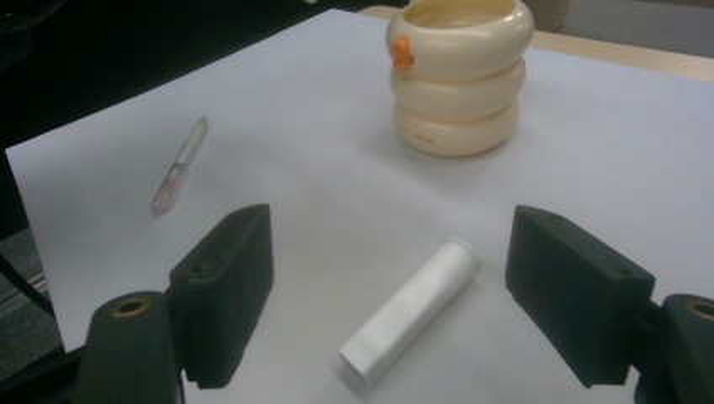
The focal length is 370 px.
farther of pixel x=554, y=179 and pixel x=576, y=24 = pixel x=576, y=24
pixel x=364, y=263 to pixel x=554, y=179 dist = 15 centimetres
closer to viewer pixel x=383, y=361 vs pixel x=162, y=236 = pixel x=383, y=361
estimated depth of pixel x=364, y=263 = 23 centimetres
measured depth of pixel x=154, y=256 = 27 centimetres
